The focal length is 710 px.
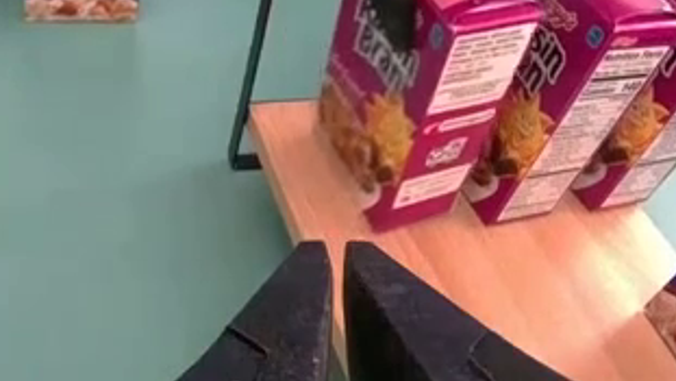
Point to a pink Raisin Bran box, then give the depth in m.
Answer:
[414, 94], 0.276 m

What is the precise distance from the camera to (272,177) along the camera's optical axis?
345 mm

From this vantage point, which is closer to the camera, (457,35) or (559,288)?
(457,35)

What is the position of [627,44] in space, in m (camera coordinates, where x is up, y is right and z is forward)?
(0.057, 0.112, 0.281)

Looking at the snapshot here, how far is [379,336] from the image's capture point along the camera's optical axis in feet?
0.265

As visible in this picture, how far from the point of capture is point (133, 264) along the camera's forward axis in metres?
0.338

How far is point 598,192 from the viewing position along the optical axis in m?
0.374

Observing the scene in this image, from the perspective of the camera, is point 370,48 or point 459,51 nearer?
point 459,51

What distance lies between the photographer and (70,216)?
346 millimetres

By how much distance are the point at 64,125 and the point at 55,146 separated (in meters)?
0.018

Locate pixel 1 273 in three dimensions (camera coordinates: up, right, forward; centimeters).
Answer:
(-3.8, -15.4, 31.5)

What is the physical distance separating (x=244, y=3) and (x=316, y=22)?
0.177 ft

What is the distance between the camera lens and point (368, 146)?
1.032 feet

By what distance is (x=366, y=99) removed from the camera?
1.011ft

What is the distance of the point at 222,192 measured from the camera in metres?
0.382

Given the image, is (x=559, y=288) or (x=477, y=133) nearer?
(x=477, y=133)

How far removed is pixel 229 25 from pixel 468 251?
24.7cm

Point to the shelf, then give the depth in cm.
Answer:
(572, 342), 31.8 cm

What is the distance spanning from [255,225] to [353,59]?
0.110 m
